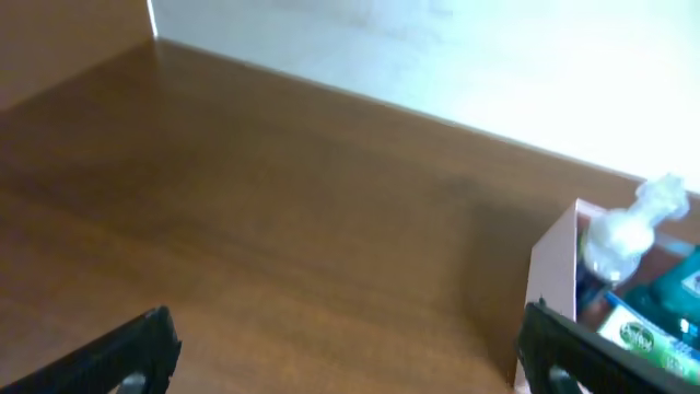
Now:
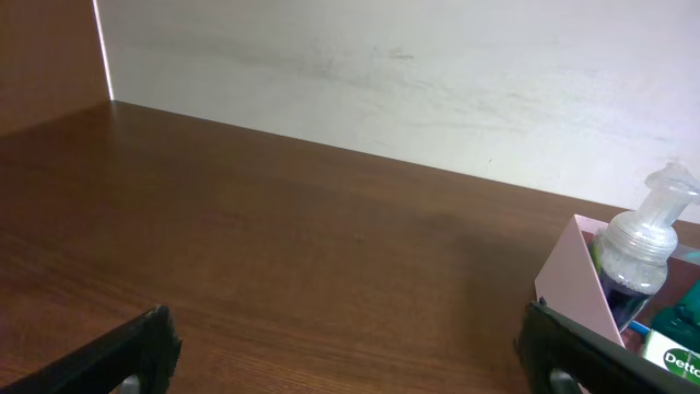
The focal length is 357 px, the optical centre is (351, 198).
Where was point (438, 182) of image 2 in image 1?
[461, 142]
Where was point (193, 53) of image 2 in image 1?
out of view
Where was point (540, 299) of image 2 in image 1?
[532, 267]
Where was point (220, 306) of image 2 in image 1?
[264, 253]
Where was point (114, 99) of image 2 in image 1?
[157, 34]
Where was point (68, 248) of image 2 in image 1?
[141, 195]
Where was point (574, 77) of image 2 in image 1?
[618, 47]
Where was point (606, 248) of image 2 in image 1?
[590, 240]
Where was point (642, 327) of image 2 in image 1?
[615, 299]
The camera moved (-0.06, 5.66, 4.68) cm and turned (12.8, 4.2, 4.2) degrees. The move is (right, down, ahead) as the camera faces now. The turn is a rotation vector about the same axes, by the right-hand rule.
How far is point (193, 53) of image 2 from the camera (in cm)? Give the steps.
In image 1: out of view, so can't triangulate
Estimated depth: about 61.0 cm
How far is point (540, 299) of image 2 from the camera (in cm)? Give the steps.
In image 1: (532, 267)
Lens distortion: small
With the camera's turn undone = (532, 267) rotated by (-12.8, -4.2, -4.2) degrees = (518, 337)
Parallax in y = 337 - 299 = 38 px
Pixels from centre = 337 - 198 = 139 px
Depth = (focal length * move down - pixels from centre * move ahead) / parallax = (357 * 5.66 - 139 * 4.68) / 38 = (2020.62 - 650.52) / 38 = 1370.1 / 38 = 36.1 cm
